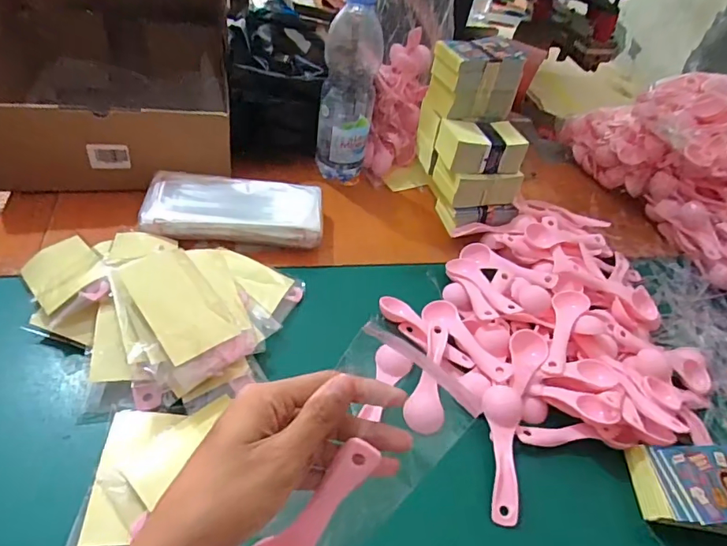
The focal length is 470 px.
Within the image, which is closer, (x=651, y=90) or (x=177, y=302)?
(x=177, y=302)

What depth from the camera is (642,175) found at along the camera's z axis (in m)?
0.696

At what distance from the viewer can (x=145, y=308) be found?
1.195 ft

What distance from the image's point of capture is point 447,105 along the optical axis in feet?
1.887

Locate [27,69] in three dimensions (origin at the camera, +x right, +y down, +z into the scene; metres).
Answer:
(-0.427, -0.258, 0.601)

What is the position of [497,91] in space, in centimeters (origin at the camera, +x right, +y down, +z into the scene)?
(16.4, -22.2, 58.0)

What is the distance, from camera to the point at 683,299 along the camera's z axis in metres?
0.601

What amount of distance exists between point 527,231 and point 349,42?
0.295m

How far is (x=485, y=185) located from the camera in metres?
0.578

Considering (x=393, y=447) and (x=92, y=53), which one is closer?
(x=393, y=447)

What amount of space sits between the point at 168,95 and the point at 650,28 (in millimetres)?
1566

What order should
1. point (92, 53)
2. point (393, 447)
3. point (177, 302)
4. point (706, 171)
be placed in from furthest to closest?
1. point (92, 53)
2. point (706, 171)
3. point (177, 302)
4. point (393, 447)

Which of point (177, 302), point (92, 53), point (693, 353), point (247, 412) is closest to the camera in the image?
point (247, 412)

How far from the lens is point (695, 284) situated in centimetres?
61.8

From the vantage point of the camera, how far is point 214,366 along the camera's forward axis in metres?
0.374

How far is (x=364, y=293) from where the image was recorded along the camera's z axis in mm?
523

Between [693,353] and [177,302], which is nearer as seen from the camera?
[177,302]

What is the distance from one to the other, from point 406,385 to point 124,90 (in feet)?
2.017

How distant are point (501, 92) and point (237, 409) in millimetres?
512

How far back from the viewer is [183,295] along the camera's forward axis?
38.1cm

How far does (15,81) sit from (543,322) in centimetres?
69.5

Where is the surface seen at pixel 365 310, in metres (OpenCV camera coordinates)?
(0.002, 0.040, 0.508)

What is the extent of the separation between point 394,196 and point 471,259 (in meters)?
0.155
